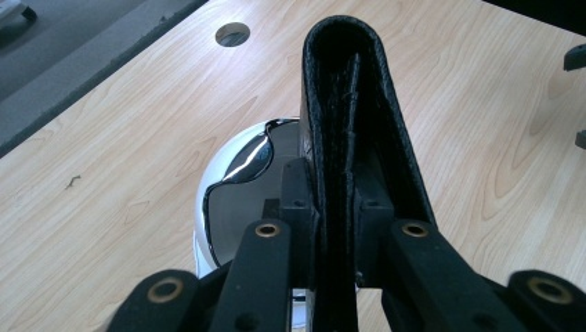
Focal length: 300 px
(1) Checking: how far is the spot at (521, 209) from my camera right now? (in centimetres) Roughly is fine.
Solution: 28 cm.
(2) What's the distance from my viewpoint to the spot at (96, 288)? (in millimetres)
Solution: 276 mm.
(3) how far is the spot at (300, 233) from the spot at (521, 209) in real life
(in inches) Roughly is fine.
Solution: 12 in.
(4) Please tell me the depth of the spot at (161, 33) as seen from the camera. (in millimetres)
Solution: 1278 mm.
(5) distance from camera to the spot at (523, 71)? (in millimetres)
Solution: 354 mm.
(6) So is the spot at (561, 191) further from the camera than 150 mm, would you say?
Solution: Yes.
